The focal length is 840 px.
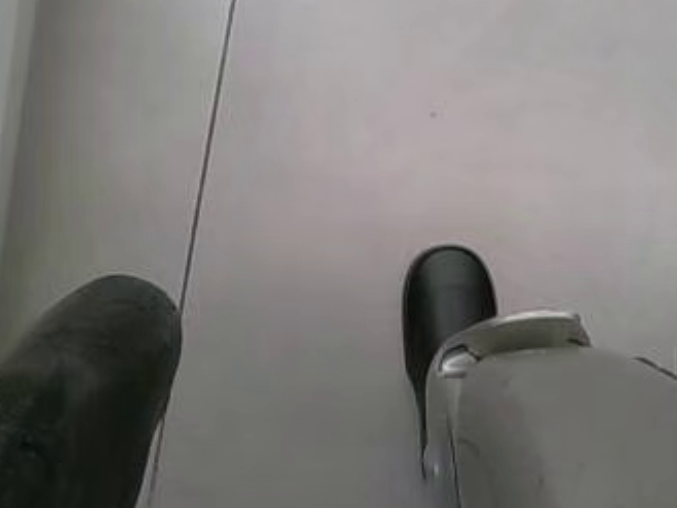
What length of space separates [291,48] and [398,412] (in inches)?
11.15

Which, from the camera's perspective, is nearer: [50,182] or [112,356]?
[112,356]

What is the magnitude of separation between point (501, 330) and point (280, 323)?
0.305m

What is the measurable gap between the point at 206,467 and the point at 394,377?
0.161 m

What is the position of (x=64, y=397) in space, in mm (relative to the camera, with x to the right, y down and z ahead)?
(-23, 12, 72)

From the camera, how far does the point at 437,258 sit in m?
0.611

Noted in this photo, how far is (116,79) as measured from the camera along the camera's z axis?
631 millimetres

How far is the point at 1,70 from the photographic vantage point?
0.520 metres

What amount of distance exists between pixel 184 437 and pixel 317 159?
9.25 inches

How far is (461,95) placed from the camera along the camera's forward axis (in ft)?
2.049

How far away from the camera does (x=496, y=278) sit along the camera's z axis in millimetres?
627

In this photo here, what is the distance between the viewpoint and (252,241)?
2.076 ft

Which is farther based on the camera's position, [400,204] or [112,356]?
[400,204]

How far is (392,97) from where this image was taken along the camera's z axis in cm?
62.6

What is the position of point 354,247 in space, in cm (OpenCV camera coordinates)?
(1.3, -0.4, 63.1)

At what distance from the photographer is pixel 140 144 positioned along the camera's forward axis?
631mm

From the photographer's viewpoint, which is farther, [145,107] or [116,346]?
[145,107]

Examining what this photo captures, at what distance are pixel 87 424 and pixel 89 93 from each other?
23.49 inches

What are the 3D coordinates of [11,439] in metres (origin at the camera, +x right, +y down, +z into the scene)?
(-0.025, 0.014, 0.065)

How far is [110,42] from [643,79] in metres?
0.394

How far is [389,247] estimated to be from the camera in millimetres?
629
